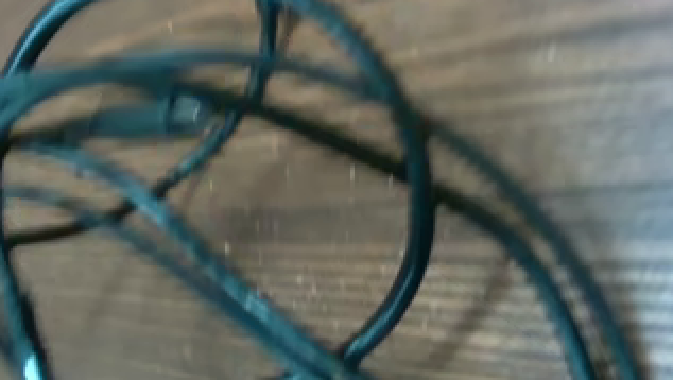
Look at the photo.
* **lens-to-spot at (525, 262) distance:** 15.4 centimeters
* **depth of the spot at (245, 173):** 21.6 centimeters
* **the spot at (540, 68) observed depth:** 15.8 centimeters
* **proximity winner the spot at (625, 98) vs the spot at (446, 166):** the spot at (625, 98)
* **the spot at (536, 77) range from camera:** 15.8 centimeters
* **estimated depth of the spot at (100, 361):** 25.6 centimeters
